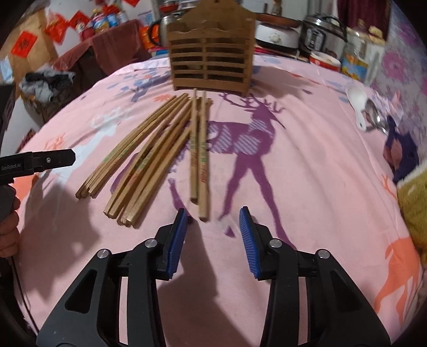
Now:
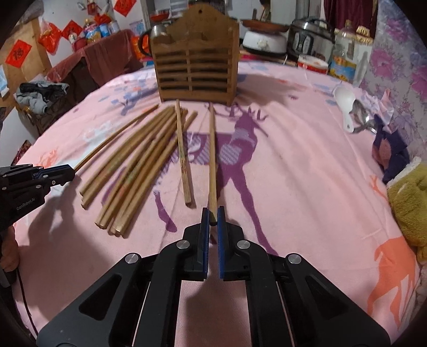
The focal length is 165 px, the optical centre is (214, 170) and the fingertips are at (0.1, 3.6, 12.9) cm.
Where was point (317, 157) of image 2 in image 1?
[333, 152]
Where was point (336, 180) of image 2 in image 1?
[350, 176]
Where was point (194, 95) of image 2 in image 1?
[208, 83]
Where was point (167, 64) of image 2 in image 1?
[182, 52]
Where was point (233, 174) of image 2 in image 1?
[252, 165]
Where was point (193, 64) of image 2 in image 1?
[209, 53]
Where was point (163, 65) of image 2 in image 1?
[178, 52]
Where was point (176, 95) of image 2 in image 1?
[190, 83]
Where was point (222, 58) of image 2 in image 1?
[239, 48]
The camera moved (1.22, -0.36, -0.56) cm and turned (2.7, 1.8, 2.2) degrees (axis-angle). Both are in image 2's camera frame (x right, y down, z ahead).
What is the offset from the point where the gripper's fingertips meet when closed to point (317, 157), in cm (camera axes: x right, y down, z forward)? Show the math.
In image 1: (333, 152)
Lens distortion: too large to triangulate
Estimated depth ~ 16.7 cm
Right of the camera ~ 12.2 cm
Down from the camera ~ -1.5 cm
Offset = (right, down, depth) - fingertips = (12.2, -1.5, 16.7) - (0.1, 3.6, 12.9) = (12.1, -5.1, 3.8) cm
Would the fingertips close on that exact spot? no
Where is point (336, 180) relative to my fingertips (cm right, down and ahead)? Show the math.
In image 1: (350, 176)
Lens distortion: too large to triangulate
Estimated depth ~ 14.4 cm
Right of the camera ~ 13.4 cm
Down from the camera ~ 1.1 cm
Offset = (right, down, depth) - fingertips = (13.4, 1.1, 14.4) - (0.1, 3.6, 12.9) = (13.3, -2.5, 1.5) cm
Would the fingertips close on that exact spot? no
